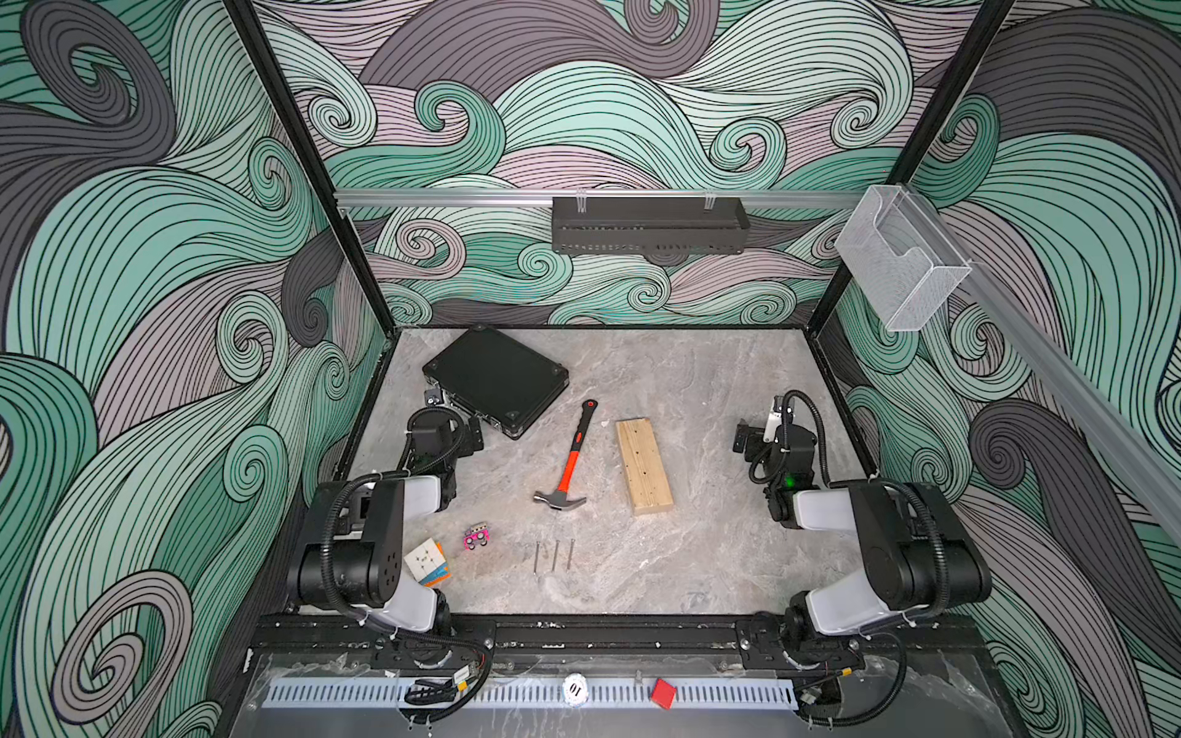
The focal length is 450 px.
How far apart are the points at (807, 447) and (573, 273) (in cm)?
68.7
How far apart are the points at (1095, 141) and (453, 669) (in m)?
1.19
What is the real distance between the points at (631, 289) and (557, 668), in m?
0.85
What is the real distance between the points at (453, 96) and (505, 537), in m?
0.84
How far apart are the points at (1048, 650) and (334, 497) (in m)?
1.00
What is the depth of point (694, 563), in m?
0.84
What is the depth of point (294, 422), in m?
0.88
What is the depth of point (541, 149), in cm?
91.4
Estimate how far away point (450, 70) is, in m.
0.80
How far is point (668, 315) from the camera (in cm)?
125.3
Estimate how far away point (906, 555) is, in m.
0.46
